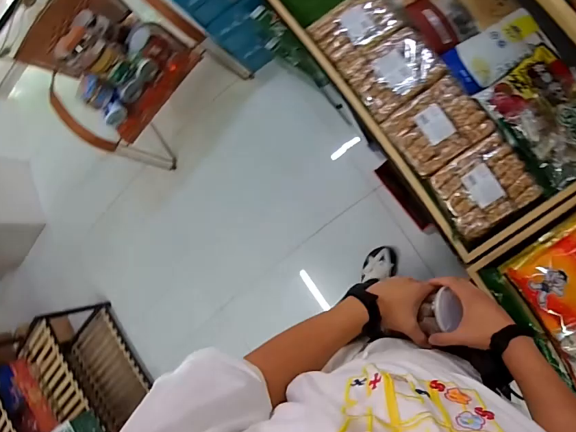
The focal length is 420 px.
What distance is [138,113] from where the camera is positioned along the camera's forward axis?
1.444m

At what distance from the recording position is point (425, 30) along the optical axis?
90.8cm

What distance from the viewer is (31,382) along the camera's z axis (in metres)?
1.496

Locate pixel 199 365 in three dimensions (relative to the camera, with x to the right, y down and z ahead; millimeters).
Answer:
(-101, 153, 430)

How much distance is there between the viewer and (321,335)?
0.535 meters

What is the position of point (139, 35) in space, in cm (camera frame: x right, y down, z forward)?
(-51.8, -60.0, 124.5)

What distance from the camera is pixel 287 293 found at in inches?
68.85

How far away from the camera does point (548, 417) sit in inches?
16.03

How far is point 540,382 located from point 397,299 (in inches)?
9.67

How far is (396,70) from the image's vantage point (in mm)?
915

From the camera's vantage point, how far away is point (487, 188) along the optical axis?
0.820 m

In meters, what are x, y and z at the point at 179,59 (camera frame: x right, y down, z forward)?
(-0.408, -0.556, 1.395)

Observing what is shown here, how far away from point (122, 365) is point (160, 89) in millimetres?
1267

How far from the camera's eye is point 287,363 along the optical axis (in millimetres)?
490
